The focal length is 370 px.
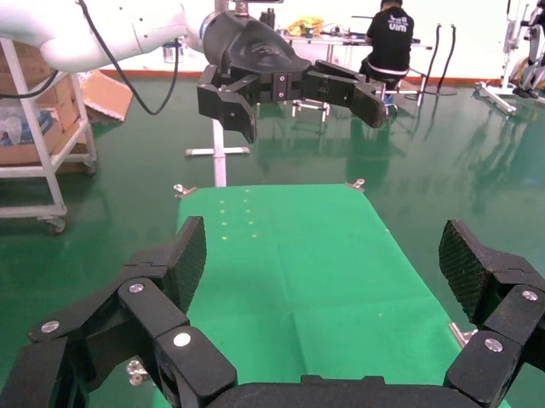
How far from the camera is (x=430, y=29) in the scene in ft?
14.35

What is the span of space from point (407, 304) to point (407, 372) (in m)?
0.18

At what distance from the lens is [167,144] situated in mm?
3475

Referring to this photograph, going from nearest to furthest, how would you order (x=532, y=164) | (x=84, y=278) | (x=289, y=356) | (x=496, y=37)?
(x=289, y=356)
(x=84, y=278)
(x=532, y=164)
(x=496, y=37)

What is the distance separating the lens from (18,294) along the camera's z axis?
6.439 feet

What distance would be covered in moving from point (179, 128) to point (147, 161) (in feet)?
2.26

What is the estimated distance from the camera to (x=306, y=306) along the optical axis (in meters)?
0.85

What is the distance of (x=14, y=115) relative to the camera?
2167 mm

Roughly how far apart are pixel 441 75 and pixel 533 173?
7.105 feet

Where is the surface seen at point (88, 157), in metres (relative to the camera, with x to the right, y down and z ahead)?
(-1.410, -0.358, 2.981)

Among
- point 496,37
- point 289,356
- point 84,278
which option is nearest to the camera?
point 289,356

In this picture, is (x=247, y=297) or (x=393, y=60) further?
(x=393, y=60)

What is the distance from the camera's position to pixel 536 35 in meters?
3.79

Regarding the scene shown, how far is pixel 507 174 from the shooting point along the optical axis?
9.860 feet

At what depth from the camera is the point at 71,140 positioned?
250.1cm

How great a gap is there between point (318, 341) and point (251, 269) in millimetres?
270

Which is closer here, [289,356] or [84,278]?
[289,356]

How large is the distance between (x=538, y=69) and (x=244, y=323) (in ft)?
15.82

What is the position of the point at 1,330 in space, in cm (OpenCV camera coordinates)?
(-123.1, 57.7, 177.5)

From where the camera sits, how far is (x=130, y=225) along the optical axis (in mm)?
2422

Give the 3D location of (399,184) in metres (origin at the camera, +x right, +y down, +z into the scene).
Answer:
(1.038, -0.163, 2.953)

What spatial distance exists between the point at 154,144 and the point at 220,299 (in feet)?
9.44

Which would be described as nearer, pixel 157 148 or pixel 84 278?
pixel 84 278
